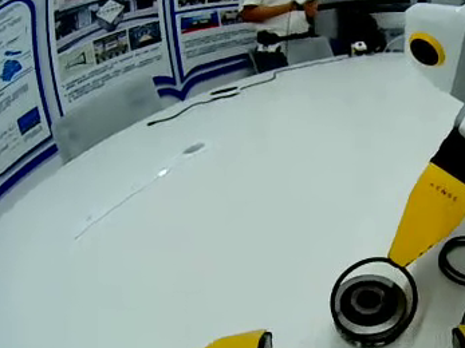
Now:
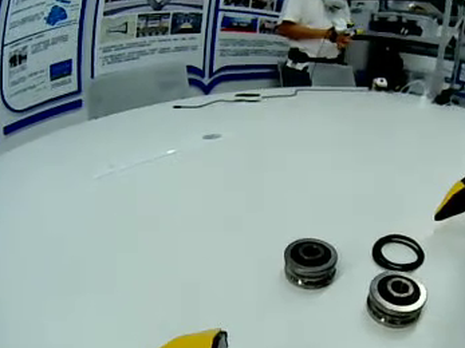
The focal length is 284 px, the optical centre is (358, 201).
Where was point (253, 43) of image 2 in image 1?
[219, 37]
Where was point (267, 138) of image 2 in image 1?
[257, 135]
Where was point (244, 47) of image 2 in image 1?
[210, 43]
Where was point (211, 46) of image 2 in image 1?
[175, 51]
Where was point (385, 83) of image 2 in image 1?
[364, 46]
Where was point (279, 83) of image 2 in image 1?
[254, 71]
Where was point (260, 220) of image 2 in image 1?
[278, 253]
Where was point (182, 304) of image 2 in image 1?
out of view
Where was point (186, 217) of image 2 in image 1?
[185, 270]
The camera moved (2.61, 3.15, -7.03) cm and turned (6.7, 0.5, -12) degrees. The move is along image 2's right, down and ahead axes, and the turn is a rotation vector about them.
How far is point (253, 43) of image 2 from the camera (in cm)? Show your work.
In image 1: (219, 37)
Lens distortion: too large to triangulate
Depth: about 215.5 cm
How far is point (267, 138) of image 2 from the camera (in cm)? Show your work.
In image 1: (257, 135)
Lens distortion: too large to triangulate
Depth: about 51.7 cm
